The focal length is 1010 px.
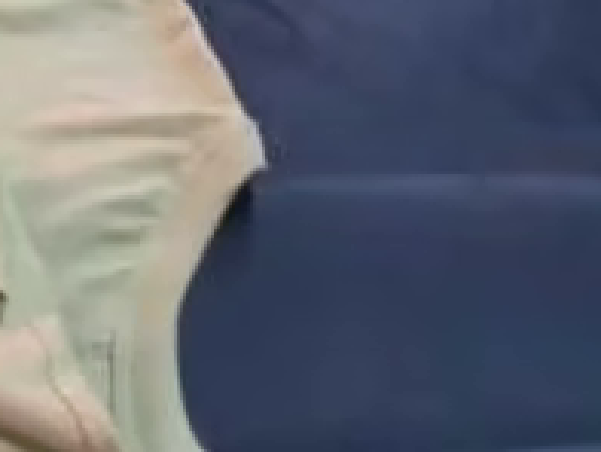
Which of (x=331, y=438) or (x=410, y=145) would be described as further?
(x=410, y=145)

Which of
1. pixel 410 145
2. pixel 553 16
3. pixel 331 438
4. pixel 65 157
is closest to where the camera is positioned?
pixel 331 438

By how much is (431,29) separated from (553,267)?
0.139 meters

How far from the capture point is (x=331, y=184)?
1.197ft

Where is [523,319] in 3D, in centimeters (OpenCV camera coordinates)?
(6.6, 2.9, 33.0)

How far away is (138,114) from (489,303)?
13.4 centimetres

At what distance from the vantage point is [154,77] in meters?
0.386

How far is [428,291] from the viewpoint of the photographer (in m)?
0.333

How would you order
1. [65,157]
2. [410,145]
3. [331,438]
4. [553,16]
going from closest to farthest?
1. [331,438]
2. [65,157]
3. [410,145]
4. [553,16]

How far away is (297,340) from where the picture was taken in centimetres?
31.1

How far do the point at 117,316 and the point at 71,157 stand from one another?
71mm

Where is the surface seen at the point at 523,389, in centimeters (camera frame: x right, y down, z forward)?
(6.3, 4.8, 30.9)

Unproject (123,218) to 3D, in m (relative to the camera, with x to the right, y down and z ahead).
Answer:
(-0.058, -0.003, 0.324)

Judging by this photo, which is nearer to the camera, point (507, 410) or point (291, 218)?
point (507, 410)

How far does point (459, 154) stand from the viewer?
0.385 meters

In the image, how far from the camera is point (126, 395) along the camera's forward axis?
276mm

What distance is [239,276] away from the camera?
32.7 cm

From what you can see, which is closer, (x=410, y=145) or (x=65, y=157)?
(x=65, y=157)

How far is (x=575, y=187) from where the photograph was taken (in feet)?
1.242

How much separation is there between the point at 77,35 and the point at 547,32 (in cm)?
19.6

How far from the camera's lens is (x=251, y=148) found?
1.172 feet

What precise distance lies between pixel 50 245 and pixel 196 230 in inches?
1.93

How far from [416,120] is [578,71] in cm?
7.7
